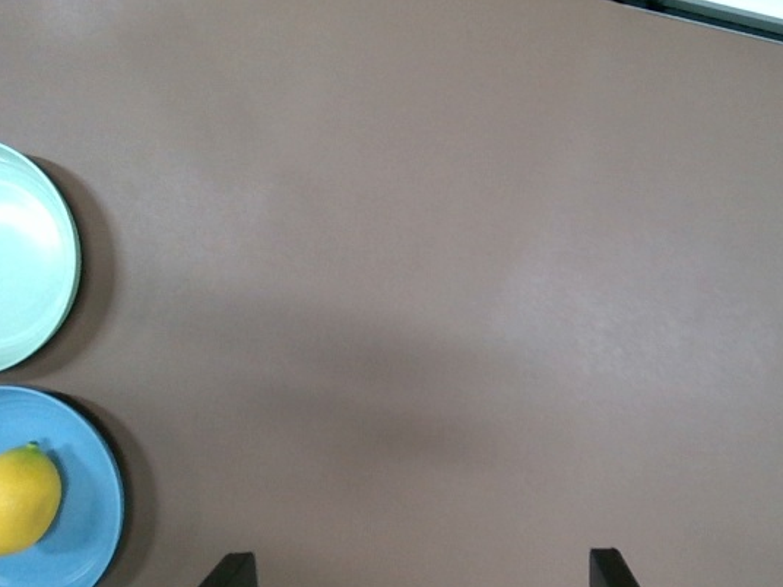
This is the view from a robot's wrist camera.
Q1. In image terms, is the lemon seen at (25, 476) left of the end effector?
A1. yep

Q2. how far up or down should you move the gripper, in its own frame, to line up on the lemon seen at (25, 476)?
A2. down 0.070 m

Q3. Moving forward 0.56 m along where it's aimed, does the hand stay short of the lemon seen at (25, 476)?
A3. nope

